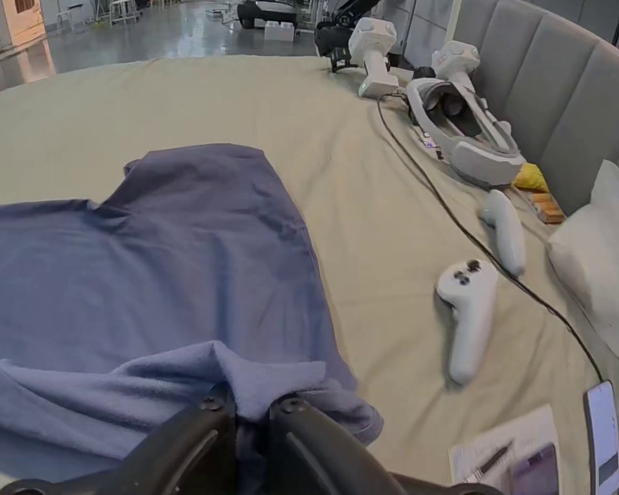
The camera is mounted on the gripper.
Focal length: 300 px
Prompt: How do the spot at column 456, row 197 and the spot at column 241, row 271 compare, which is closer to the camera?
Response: The spot at column 241, row 271.

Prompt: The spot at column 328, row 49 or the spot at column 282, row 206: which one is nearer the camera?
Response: The spot at column 282, row 206.

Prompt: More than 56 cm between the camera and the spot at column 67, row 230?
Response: No.

